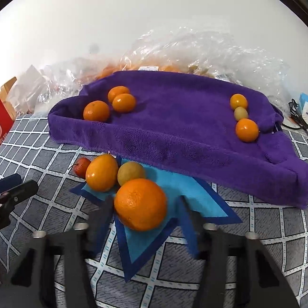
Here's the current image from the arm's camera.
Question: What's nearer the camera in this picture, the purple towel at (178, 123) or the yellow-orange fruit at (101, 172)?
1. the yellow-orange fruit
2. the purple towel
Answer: 1

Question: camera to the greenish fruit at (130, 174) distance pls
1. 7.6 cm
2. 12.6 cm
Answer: 2

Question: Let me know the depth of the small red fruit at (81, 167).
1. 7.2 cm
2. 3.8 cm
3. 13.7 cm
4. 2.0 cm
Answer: 3

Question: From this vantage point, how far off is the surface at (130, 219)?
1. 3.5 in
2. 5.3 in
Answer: 1

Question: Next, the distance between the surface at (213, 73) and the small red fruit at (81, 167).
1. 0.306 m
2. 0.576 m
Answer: 1

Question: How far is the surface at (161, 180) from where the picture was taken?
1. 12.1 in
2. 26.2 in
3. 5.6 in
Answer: 3

